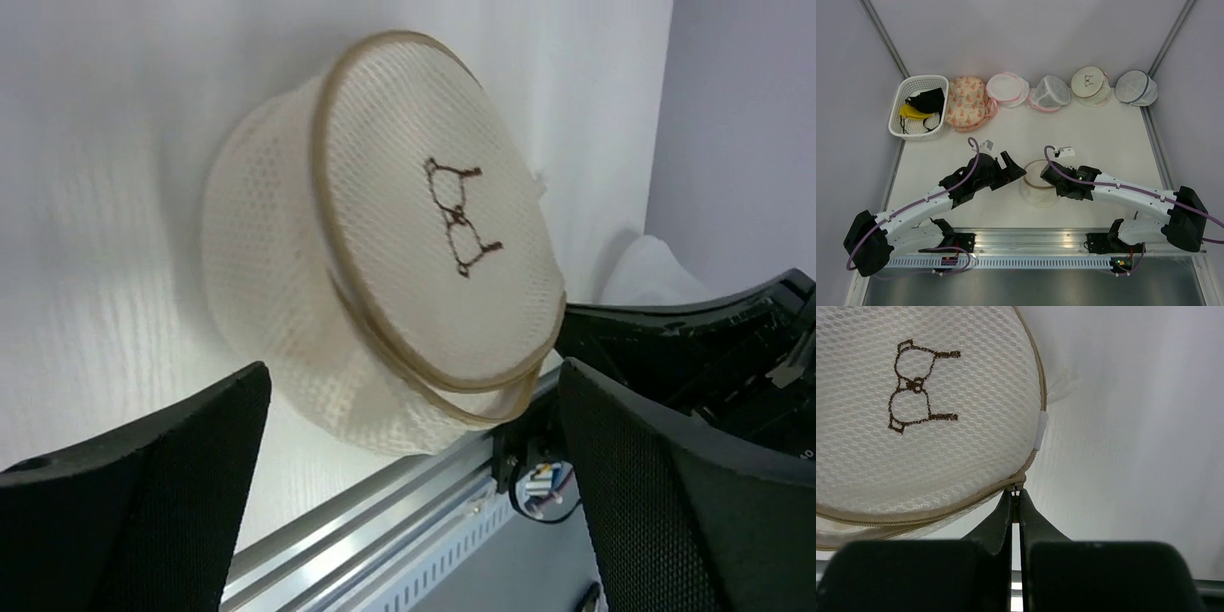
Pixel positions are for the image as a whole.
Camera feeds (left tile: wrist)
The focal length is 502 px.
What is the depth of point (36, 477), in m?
0.066
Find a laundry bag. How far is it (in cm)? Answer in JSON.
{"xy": [384, 255], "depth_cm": 19.2}
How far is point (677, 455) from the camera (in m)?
0.081
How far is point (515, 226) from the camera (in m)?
0.257
